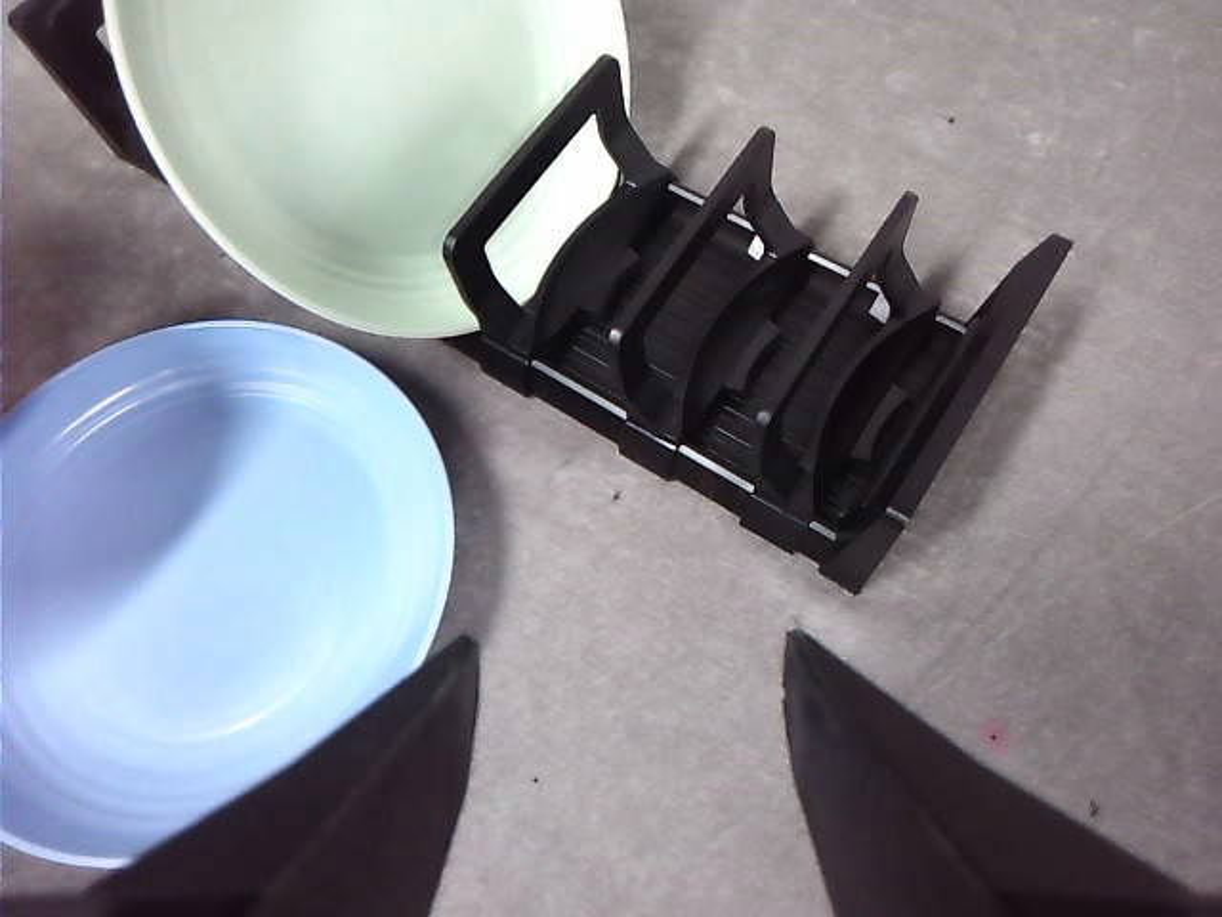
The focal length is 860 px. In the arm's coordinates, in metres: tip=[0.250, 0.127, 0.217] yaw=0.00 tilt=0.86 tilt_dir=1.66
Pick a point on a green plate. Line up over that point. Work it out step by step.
Green plate: pixel (325, 132)
Going straight down, the gripper lands at: (679, 805)
Offset right in the picture ~ -0.120 m
Offset up in the picture ~ 0.216 m
Picture right, in the arm's axes = (cos(yaw), sin(yaw)) = (cos(0.00), sin(0.00)) = (1.000, 0.000)
Picture up, in the arm's axes = (-sin(yaw), cos(yaw)) = (0.000, 1.000)
Move = offset right * picture right + offset up * picture up = -0.120 * (1.000, 0.000) + 0.216 * (0.000, 1.000) = (-0.120, 0.216) m
Target = tip + move = (0.250, 0.127) + (-0.120, 0.216) = (0.130, 0.343) m
Length of the move = sqrt((-0.120)**2 + 0.216**2) = 0.247 m
Lined up already (within 0.02 m)? 0.247 >= 0.02, so no
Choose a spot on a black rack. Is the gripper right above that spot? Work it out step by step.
Black rack: pixel (745, 333)
Going straight down, the gripper lands at: (679, 805)
Offset right in the picture ~ 0.031 m
Offset up in the picture ~ 0.173 m
Picture right, in the arm's axes = (cos(yaw), sin(yaw)) = (cos(0.00), sin(0.00)) = (1.000, 0.000)
Picture up, in the arm's axes = (-sin(yaw), cos(yaw)) = (0.000, 1.000)
Move = offset right * picture right + offset up * picture up = 0.031 * (1.000, 0.000) + 0.173 * (0.000, 1.000) = (0.031, 0.173) m
Target = tip + move = (0.250, 0.127) + (0.031, 0.173) = (0.281, 0.300) m
Length of the move = sqrt(0.031**2 + 0.173**2) = 0.176 m
Lined up (within 0.02 m)? 0.176 >= 0.02, so no
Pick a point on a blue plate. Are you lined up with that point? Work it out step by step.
Blue plate: pixel (231, 516)
Going straight down, the gripper lands at: (679, 805)
Offset right in the picture ~ -0.172 m
Offset up in the picture ~ 0.103 m
Picture right, in the arm's axes = (cos(yaw), sin(yaw)) = (cos(0.00), sin(0.00)) = (1.000, 0.000)
Picture up, in the arm's axes = (-sin(yaw), cos(yaw)) = (0.000, 1.000)
Move = offset right * picture right + offset up * picture up = -0.172 * (1.000, 0.000) + 0.103 * (0.000, 1.000) = (-0.172, 0.103) m
Target = tip + move = (0.250, 0.127) + (-0.172, 0.103) = (0.078, 0.230) m
Length of the move = sqrt((-0.172)**2 + 0.103**2) = 0.200 m
Lined up (within 0.02 m)? 0.200 >= 0.02, so no
